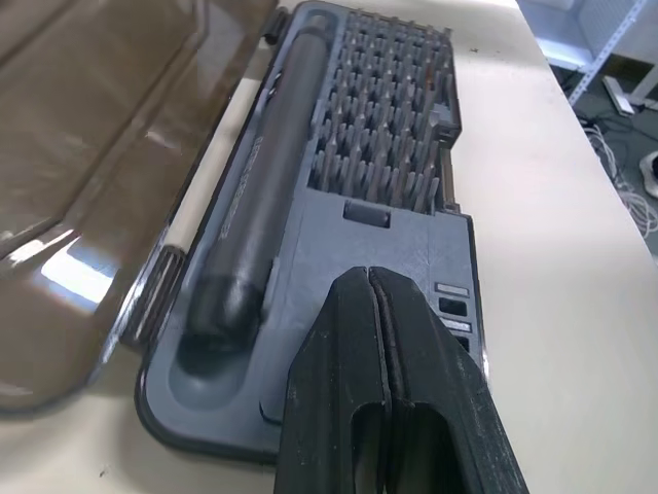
Compare the depth of the spot at (x=414, y=289) and the spot at (x=49, y=204). Which is farther?
Answer:
spot at (x=49, y=204)
What's the straight distance from the spot at (x=107, y=112) over to the spot at (x=49, y=204)? Give it in m. Digits only.
Answer:
0.042
Give the depth of the spot at (x=134, y=385) relative to the camera. Give it in m. Digits only.
Answer:
0.096
distance from camera to the spot at (x=414, y=296)? Give it in m. Digits only.
Answer:
0.077
How far from the spot at (x=414, y=296) is the spot at (x=569, y=372)? Give it in m. Digits only.
Answer:
0.078
